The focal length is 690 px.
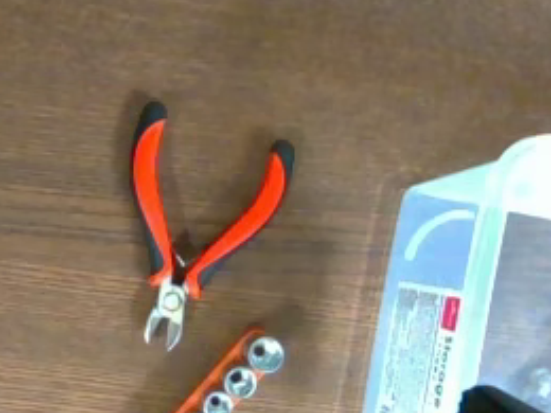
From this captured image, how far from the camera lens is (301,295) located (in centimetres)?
33.6

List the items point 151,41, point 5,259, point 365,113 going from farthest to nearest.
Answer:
point 365,113, point 151,41, point 5,259

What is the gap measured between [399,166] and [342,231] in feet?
0.141

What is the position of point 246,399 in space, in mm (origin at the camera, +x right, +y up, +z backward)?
(-15, -90, -327)

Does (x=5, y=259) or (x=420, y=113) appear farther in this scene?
(x=420, y=113)

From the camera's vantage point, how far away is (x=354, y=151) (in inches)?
13.62

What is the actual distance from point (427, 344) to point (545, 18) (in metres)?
0.189

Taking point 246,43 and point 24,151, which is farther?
point 246,43

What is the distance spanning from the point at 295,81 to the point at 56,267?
0.475 ft

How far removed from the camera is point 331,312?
1.114 ft

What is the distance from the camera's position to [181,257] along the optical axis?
322mm

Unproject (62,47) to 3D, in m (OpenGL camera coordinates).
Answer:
(-0.100, 0.075, -0.310)

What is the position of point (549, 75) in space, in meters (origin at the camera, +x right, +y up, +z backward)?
(0.133, 0.066, -0.374)

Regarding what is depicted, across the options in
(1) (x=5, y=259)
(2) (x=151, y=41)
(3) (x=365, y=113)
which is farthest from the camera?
(3) (x=365, y=113)

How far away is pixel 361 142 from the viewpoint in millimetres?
347

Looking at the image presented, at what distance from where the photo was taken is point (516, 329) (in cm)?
36.3

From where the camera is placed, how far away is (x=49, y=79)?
30.8 cm

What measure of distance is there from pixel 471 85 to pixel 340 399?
0.166 meters

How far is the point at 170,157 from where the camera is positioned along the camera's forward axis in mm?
322

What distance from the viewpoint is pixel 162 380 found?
1.041ft

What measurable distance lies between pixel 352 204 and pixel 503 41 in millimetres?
113

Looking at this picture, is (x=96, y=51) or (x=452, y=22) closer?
(x=96, y=51)

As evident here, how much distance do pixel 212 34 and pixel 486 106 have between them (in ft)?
0.458
